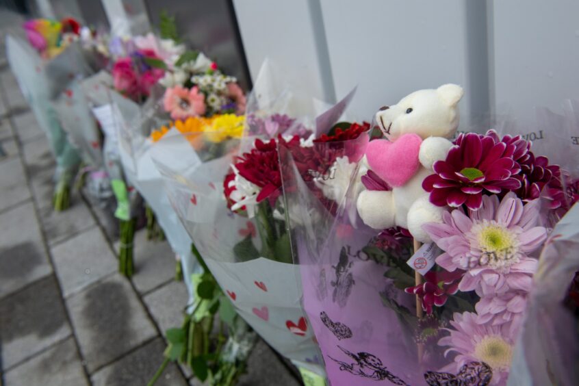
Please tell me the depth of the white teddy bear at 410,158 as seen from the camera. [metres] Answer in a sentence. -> The estimated depth of the white teddy bear at 410,158 from the camera is 0.559 metres.
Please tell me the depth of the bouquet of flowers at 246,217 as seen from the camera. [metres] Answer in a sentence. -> The estimated depth of the bouquet of flowers at 246,217 from the camera is 0.763 metres.
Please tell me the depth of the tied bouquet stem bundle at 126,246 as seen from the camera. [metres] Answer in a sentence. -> The estimated depth of the tied bouquet stem bundle at 126,246 from the camera is 1.412 metres.
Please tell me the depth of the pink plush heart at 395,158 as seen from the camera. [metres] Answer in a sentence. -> The estimated depth of the pink plush heart at 395,158 from the camera is 0.563 metres.
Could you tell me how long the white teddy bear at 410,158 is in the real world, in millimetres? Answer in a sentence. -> Lengthwise, the white teddy bear at 410,158 comes in at around 128 millimetres.
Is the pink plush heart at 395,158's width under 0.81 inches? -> No
